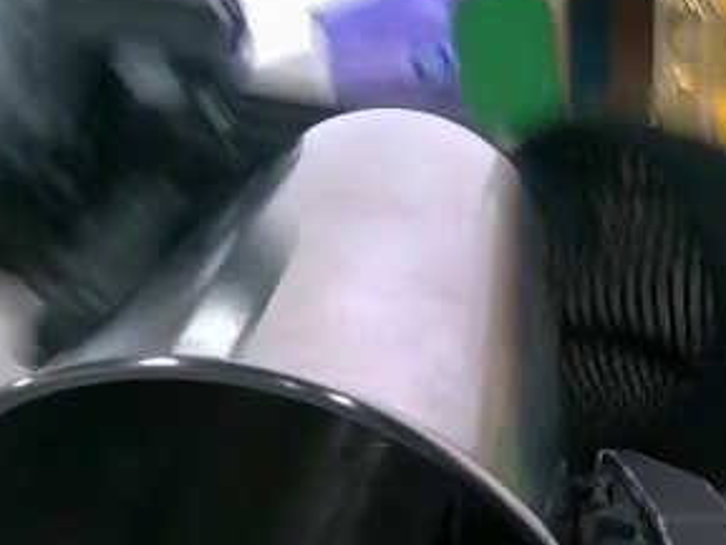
**Find the distance between the spot at (697, 213) and the camera. In centimeters, please. A rough figure will do.**
Approx. 16 cm.

**What is the depth value of the spot at (515, 1) (centimeters)? A rough figure will do.**
Approx. 43 cm.

**Give me the range from the camera to the spot at (676, 26). In centimeters, please. A rough figure will do.**
Approx. 40 cm.

**Estimate how far from the lens the spot at (563, 61) is. In centimeters, please. A rough figure will do.**
Approx. 44 cm.

**How far are the spot at (563, 61) and the spot at (515, 1) from each other (centimeters)? A rough figure will do.**
Approx. 3 cm.

